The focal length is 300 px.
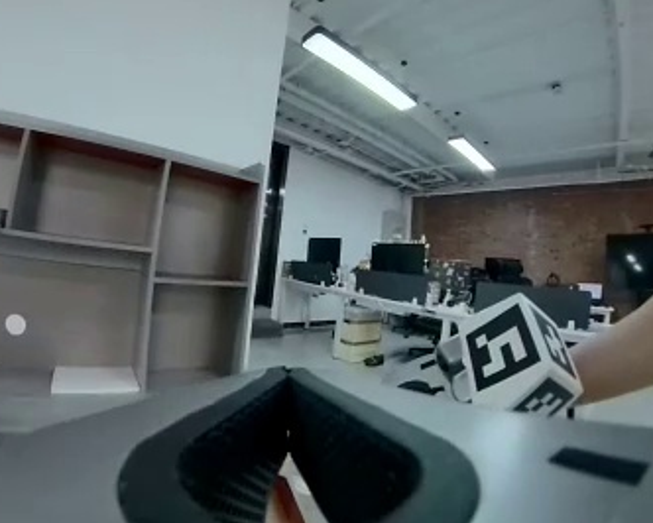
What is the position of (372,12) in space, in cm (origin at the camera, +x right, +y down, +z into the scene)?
(42.7, -191.9, 184.6)

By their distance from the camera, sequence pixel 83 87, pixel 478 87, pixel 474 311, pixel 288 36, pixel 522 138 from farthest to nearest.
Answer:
pixel 522 138, pixel 478 87, pixel 474 311, pixel 288 36, pixel 83 87

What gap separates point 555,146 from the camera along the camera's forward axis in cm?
378.5

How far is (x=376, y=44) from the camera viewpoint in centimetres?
222.9

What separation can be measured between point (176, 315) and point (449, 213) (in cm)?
570.1

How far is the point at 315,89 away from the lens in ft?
9.504

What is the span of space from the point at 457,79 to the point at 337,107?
1375mm

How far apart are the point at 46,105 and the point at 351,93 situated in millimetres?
3120

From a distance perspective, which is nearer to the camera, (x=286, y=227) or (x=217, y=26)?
(x=217, y=26)

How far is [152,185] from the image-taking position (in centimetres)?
68.8

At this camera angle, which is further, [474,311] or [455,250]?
[455,250]

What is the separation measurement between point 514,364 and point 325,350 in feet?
12.219

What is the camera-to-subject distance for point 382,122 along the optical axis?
365.9 cm

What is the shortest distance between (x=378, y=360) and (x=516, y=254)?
10.570 feet

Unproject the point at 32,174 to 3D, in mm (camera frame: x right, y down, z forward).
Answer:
(-657, -178, 454)

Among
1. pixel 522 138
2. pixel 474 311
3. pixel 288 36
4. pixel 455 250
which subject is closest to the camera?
pixel 288 36

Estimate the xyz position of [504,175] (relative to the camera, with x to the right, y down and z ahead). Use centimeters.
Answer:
(326.0, -145.3, 491.2)

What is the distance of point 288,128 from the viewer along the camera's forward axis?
151.70 inches

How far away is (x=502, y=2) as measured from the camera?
156.7 cm

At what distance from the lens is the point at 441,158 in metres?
4.727

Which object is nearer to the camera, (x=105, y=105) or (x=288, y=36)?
(x=105, y=105)

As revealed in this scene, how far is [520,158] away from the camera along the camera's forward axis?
4.400 m

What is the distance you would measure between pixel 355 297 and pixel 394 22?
8.689ft
